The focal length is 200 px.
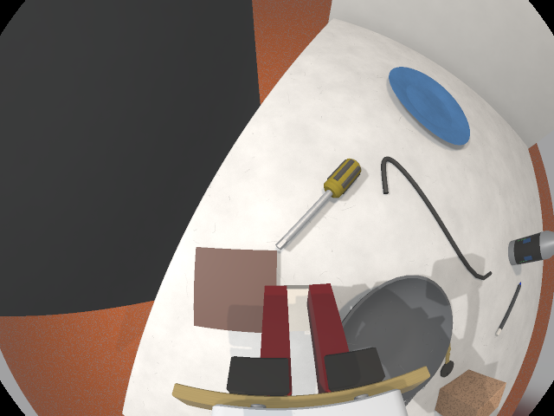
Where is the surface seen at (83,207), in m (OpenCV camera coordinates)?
(-0.370, -0.001, 0.263)

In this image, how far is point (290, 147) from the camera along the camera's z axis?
235 millimetres

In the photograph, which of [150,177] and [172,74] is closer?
[172,74]

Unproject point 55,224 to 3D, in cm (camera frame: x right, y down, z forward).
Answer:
(-39.0, 2.8, 20.3)

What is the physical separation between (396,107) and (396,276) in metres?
0.256

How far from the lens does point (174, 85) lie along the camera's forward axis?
36.8 centimetres

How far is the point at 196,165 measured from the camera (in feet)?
2.039

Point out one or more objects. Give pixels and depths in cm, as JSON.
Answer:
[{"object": "key", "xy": [446, 361], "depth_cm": 14.8}, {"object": "tile", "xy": [232, 288], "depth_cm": 18.4}, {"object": "screwdriver", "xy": [331, 189], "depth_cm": 19.8}, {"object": "plate", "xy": [430, 104], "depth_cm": 26.8}, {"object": "bowl", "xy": [402, 326], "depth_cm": 16.9}, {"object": "block", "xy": [298, 308], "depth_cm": 15.0}]

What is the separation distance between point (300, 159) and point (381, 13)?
1.650ft

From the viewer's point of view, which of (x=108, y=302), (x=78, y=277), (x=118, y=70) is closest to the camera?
(x=118, y=70)

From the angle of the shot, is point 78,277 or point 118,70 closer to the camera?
point 118,70

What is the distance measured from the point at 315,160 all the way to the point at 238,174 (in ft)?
0.296

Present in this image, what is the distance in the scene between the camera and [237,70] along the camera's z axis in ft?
1.875

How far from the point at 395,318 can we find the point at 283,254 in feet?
0.478

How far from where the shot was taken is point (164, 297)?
0.183 meters

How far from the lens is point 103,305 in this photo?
0.362 meters

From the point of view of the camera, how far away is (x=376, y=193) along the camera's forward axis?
0.218m

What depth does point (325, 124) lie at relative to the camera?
0.808ft
